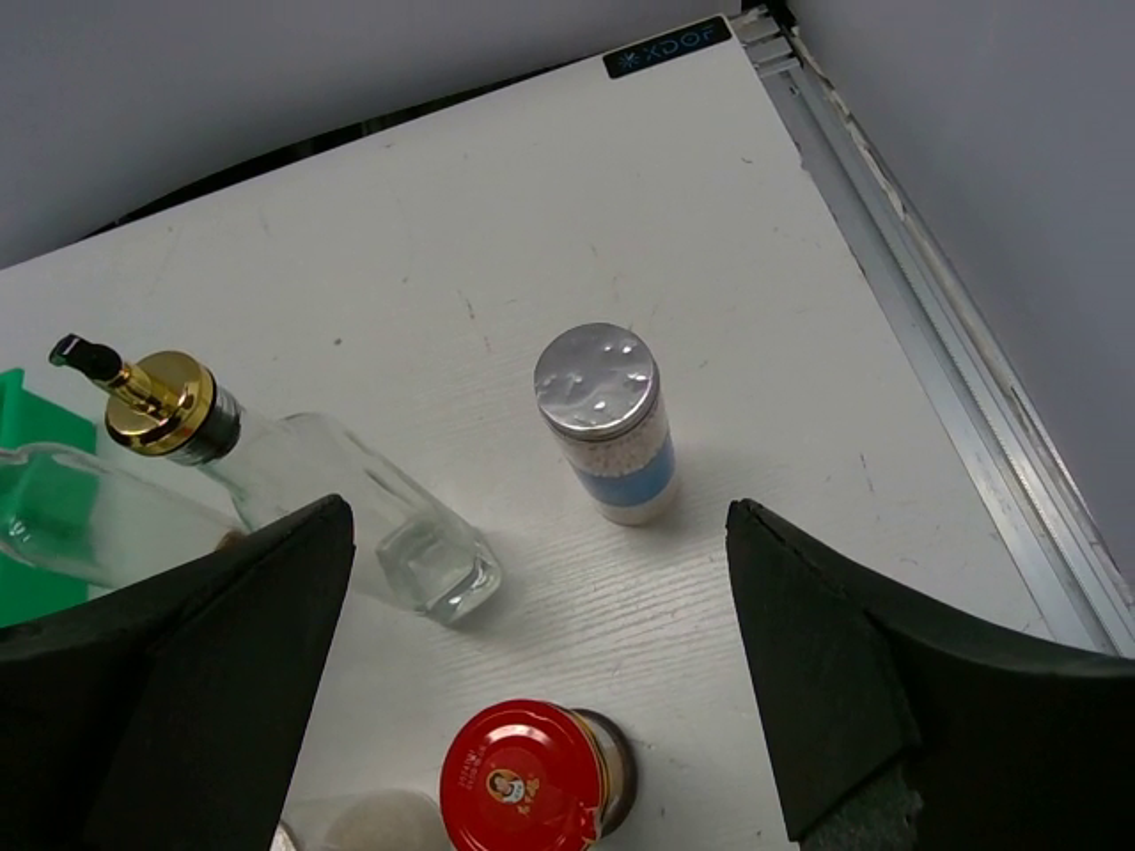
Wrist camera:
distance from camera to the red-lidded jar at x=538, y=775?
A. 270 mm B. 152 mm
A. 270 mm
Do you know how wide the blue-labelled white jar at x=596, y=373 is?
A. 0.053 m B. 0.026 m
A. 0.053 m
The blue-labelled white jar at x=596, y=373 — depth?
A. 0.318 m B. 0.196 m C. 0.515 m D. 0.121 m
A. 0.318 m
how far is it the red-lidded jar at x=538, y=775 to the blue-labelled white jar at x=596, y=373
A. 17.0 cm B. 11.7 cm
A. 17.0 cm
